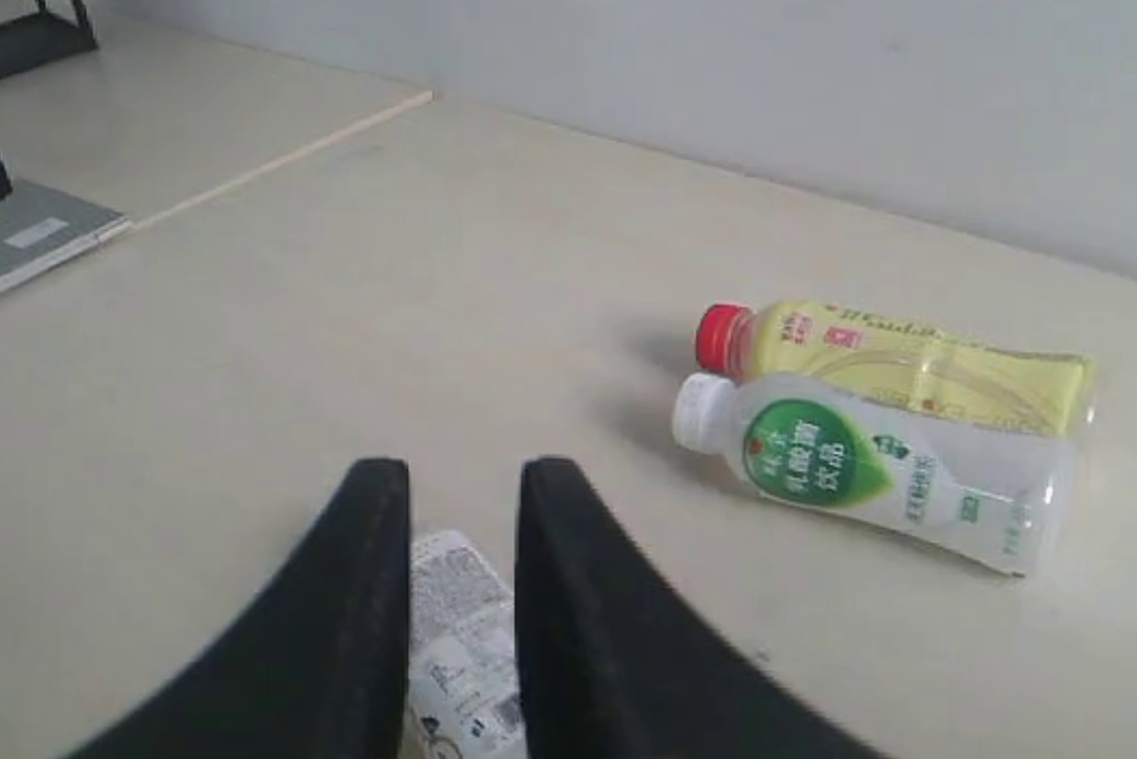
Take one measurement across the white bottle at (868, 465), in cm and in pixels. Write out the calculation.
Physical size ≈ 5.4 cm
Opposite edges: (856, 517), (883, 405)
Apparent size = √((883 - 856)² + (517 - 405)²) = 115 px
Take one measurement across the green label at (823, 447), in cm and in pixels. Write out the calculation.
Physical size ≈ 4.8 cm
Opposite edges: (804, 504), (835, 412)
Apparent size = √((835 - 804)² + (504 - 412)²) = 97 px
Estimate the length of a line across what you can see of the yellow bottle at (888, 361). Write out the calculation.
Physical size ≈ 20.0 cm
Opposite edges: (698, 327), (1089, 397)
Apparent size = √((1089 - 698)² + (397 - 327)²) = 397 px
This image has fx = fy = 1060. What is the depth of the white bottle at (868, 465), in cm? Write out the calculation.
Depth = focal length · physical size / apparent size = 1060 · 5.4 / 115 = 49.8 cm
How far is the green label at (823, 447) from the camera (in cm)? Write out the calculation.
Depth = focal length · physical size / apparent size = 1060 · 4.8 / 97 = 52.5 cm
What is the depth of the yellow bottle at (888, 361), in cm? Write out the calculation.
Depth = focal length · physical size / apparent size = 1060 · 20.0 / 397 = 53.4 cm
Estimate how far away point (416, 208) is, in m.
0.93
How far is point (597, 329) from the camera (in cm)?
72.0
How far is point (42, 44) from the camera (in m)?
1.50
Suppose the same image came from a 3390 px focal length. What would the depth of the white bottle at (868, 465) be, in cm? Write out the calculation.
Depth = focal length · physical size / apparent size = 3390 · 5.4 / 115 = 159.2 cm
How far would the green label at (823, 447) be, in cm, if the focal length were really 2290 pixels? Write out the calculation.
Depth = focal length · physical size / apparent size = 2290 · 4.8 / 97 = 113.3 cm
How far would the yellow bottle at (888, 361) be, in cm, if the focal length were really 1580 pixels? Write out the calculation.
Depth = focal length · physical size / apparent size = 1580 · 20.0 / 397 = 79.6 cm
